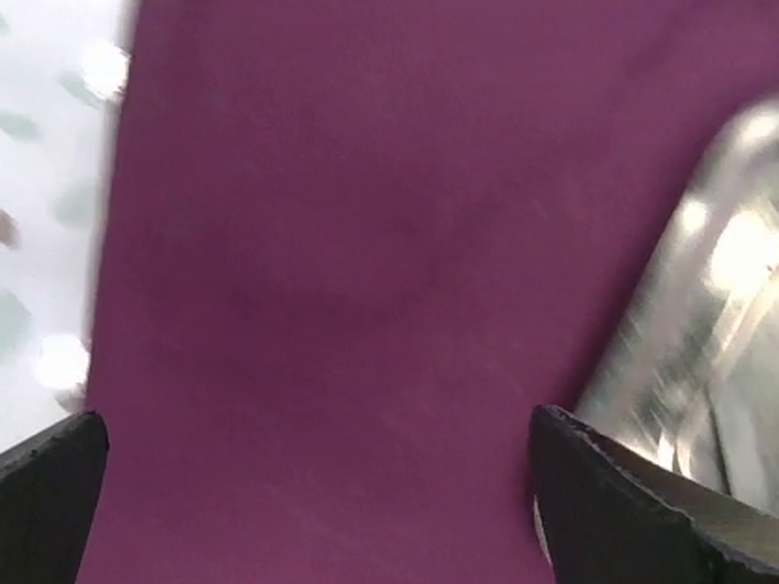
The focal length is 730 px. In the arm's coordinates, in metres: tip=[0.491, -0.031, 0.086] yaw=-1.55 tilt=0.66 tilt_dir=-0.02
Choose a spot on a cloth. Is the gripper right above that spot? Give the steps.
Cloth: pixel (439, 73)
Going straight down, the gripper lands at: (318, 340)
Offset right in the image ≈ 0.034 m
Offset up in the image ≈ 0.075 m
Image right, in the arm's axes = (cos(yaw), sin(yaw)) = (cos(-1.55), sin(-1.55)) = (0.021, -1.000)
Image up, in the arm's axes = (-sin(yaw), cos(yaw)) = (1.000, 0.021)
Move = offset right * image right + offset up * image up = 0.034 * (0.021, -1.000) + 0.075 * (1.000, 0.021) = (0.076, -0.032) m
Target = tip + move = (0.491, -0.031) + (0.076, -0.032) = (0.567, -0.063) m
Distance to move = sqrt(0.076^2 + (-0.032)^2) = 0.082 m
Lined up (within 0.02 m)? 0.082 >= 0.02, so no
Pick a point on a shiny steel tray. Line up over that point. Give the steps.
Shiny steel tray: pixel (770, 368)
Going straight down, the gripper lands at: (318, 340)
Offset right in the image ≈ 0.138 m
Offset up in the image ≈ -0.009 m
Image right, in the arm's axes = (cos(yaw), sin(yaw)) = (cos(-1.55), sin(-1.55)) = (0.021, -1.000)
Image up, in the arm's axes = (-sin(yaw), cos(yaw)) = (1.000, 0.021)
Move = offset right * image right + offset up * image up = 0.138 * (0.021, -1.000) + (-0.009) * (1.000, 0.021) = (-0.006, -0.138) m
Target = tip + move = (0.491, -0.031) + (-0.006, -0.138) = (0.485, -0.169) m
Distance to move = sqrt((-0.006)^2 + (-0.138)^2) = 0.138 m
Lined up before the move (within 0.02 m)? 0.138 >= 0.02, so no
